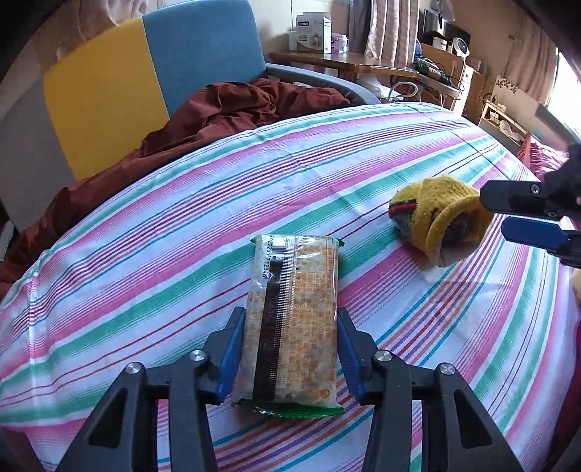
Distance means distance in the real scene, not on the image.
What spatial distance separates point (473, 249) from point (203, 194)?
8.63 inches

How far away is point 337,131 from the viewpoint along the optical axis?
9.63 inches

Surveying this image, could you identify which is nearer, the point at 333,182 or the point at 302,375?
the point at 302,375

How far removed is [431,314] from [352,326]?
7.0 centimetres

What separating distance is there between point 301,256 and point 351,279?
0.126 feet

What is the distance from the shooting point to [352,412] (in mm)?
93

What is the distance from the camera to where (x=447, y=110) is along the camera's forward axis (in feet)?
1.210

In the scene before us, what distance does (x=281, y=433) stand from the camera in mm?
87

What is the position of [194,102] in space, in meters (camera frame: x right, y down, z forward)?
(-0.171, -0.274, 0.310)

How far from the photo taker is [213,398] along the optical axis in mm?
61

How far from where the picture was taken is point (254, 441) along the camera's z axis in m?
0.084

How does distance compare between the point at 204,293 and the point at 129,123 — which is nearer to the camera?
the point at 204,293

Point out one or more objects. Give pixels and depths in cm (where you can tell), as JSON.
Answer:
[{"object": "rolled yellow sock", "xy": [441, 216], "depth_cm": 10.8}, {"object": "striped bedspread", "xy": [153, 232], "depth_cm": 16.1}, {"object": "crumpled maroon cloth", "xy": [203, 120], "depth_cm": 30.3}, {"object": "snack packet", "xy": [293, 323], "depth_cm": 10.3}, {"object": "wooden table", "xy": [349, 62]}]

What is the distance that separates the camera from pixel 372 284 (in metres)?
0.135

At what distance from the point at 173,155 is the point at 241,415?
27.4cm

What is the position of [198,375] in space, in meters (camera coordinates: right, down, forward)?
(-0.032, 0.043, 0.066)

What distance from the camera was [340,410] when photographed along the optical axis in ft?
0.275

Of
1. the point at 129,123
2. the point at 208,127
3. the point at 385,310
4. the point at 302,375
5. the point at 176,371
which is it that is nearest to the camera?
the point at 176,371
